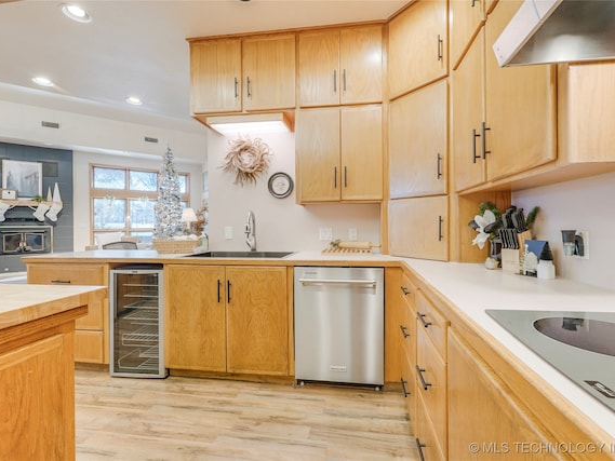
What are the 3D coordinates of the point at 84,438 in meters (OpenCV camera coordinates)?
(-1.24, 1.16, 1.71)

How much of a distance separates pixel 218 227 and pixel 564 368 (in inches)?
110

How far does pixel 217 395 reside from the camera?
2.10 meters

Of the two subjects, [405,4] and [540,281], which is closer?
[540,281]

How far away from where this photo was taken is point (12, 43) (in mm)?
2724

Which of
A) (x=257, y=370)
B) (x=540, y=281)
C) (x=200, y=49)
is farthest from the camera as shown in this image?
(x=200, y=49)

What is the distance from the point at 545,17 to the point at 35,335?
1.51 metres

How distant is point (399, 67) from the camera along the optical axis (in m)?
2.19

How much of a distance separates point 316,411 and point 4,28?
3.79 metres

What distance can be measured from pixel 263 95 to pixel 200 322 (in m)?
1.89

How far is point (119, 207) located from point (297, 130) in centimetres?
704

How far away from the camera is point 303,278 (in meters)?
2.12

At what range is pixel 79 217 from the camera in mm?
7213

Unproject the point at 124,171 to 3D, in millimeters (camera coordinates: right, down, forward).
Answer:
(-4636, -1517, 7790)

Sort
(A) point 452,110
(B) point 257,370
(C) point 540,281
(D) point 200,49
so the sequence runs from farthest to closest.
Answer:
1. (D) point 200,49
2. (B) point 257,370
3. (A) point 452,110
4. (C) point 540,281

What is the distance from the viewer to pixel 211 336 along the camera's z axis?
227 cm

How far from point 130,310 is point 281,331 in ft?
4.24

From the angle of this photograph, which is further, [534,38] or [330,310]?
[330,310]

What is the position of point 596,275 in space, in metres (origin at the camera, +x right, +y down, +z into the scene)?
(1.18, 0.19, 1.16)

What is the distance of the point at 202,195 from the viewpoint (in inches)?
335

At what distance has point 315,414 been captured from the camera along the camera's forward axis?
1.85 metres

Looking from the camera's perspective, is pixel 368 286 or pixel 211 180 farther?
pixel 211 180

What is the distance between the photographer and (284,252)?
2.80m
